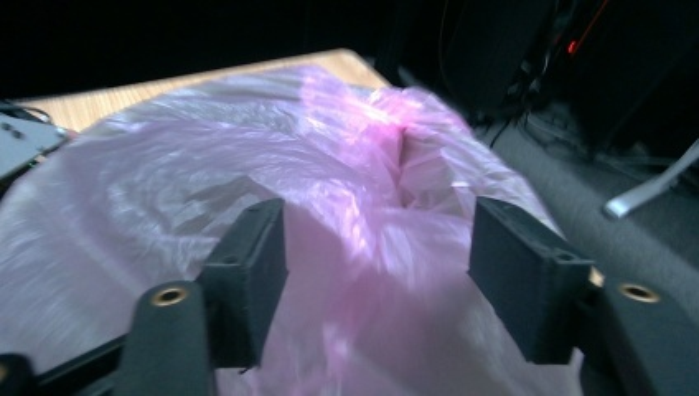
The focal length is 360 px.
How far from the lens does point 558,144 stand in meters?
1.706

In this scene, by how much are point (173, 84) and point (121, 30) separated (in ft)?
1.902

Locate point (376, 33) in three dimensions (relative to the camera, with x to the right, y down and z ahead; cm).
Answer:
(10.9, -64.5, 140.2)

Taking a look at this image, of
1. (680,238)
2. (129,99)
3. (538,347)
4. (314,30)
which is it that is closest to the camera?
(538,347)

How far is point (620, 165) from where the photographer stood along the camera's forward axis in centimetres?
165.2

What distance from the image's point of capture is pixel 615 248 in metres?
1.325

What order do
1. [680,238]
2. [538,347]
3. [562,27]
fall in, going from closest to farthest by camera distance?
[538,347], [680,238], [562,27]

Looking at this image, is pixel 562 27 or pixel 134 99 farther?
pixel 562 27

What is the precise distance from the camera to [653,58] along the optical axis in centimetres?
125.7

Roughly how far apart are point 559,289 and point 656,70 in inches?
63.71

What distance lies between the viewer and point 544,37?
5.085 feet

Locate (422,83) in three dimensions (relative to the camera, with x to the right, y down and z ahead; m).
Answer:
(0.339, -0.526, 1.637)

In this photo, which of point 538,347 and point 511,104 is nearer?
point 538,347

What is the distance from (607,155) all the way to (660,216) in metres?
0.350

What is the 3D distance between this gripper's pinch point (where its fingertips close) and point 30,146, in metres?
0.305

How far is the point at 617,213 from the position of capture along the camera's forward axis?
4.634ft

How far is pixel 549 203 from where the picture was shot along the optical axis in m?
1.431

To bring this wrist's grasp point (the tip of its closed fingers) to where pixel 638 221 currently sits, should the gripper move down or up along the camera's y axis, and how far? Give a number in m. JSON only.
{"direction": "down", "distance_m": 0.089}

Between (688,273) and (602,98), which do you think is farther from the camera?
(602,98)

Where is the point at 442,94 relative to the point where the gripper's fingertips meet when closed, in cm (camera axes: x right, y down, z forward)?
(42.6, -48.6, 154.6)

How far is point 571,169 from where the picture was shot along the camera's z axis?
159.7 cm

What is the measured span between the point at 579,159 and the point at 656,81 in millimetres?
479

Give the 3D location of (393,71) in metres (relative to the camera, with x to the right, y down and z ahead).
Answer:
(0.189, -0.540, 1.529)

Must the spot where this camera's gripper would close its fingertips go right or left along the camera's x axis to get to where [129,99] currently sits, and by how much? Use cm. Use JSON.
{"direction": "left", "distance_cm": 30.2}

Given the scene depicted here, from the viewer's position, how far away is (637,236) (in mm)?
1381

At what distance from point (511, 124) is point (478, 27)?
0.568 meters

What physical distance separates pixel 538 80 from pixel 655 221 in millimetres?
785
